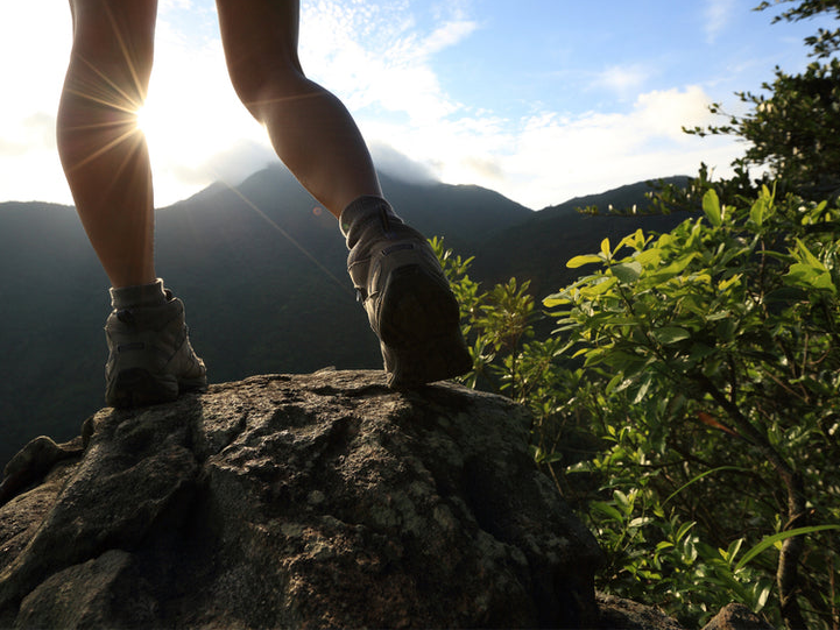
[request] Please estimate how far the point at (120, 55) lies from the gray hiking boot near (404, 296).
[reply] Around 595 mm
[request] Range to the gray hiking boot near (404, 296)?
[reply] Around 771 mm
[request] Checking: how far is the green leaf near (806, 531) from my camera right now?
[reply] Around 519 mm
